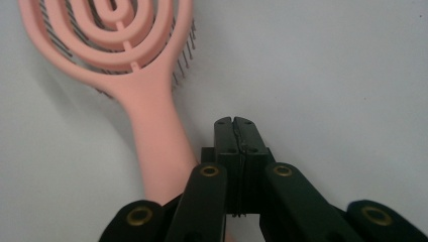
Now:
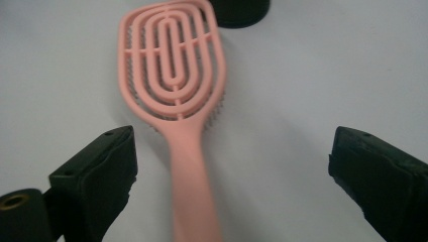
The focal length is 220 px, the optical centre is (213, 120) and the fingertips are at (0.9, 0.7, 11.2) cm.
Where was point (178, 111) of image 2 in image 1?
[130, 58]
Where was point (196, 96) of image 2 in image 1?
[152, 32]
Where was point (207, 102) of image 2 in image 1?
[171, 39]
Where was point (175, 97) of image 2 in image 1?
[122, 38]
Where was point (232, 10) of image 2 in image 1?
out of view
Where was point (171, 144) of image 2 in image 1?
[128, 105]
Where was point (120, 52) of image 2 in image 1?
out of view
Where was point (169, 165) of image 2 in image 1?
[132, 143]
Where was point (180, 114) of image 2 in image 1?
[134, 63]
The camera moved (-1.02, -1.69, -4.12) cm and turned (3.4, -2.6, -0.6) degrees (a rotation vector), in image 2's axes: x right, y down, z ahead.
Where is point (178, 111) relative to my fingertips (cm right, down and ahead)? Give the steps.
In image 1: (130, 58)
Lens distortion: small
Without the rotation = (130, 58) rotated by (-3.4, 2.6, 0.6) degrees = (143, 72)
Disparity in y = 72 − 111 = -39 px
Pixels from centre = 72 − 120 = -48 px
Depth = (focal length × move down − pixels from centre × move ahead) / disparity = (220 × (-1.69) − (-48) × (-4.12)) / (-39) = (-371.8 − 197.76) / (-39) = -569.56 / (-39) = 14.6 cm
Right of the camera = (x − centre x) × depth / focal length = (178 − 213) × 14.6 / 220 = -2.3 cm
Down from the camera = (y − centre y) × depth / focal length = (111 − 120) × 14.6 / 220 = -0.6 cm
From the fingertips = (right, down, depth) − fingertips = (-2.3, -0.6, 14.6) − (0.9, 0.7, 11.2) = (-3.2, -1.3, 3.4) cm
Between the fingers? no
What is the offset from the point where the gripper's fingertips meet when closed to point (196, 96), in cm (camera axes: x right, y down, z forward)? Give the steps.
In image 1: (152, 32)
Lens distortion: small
Without the rotation = (152, 32) rotated by (-3.4, 2.6, 0.6) degrees = (165, 47)
Disparity in y = 47 − 96 = -49 px
Pixels from centre = 47 − 120 = -73 px
Depth = (focal length × move down − pixels from centre × move ahead) / disparity = (220 × (-1.69) − (-73) × (-4.12)) / (-49) = (-371.8 − 300.76) / (-49) = -672.56 / (-49) = 13.7 cm
Right of the camera = (x − centre x) × depth / focal length = (196 − 213) × 13.7 / 220 = -1.1 cm
Down from the camera = (y − centre y) × depth / focal length = (96 − 120) × 13.7 / 220 = -1.5 cm
From the fingertips = (right, down, depth) − fingertips = (-1.1, -1.5, 13.7) − (0.9, 0.7, 11.2) = (-2.0, -2.2, 2.5) cm
Between the fingers? no
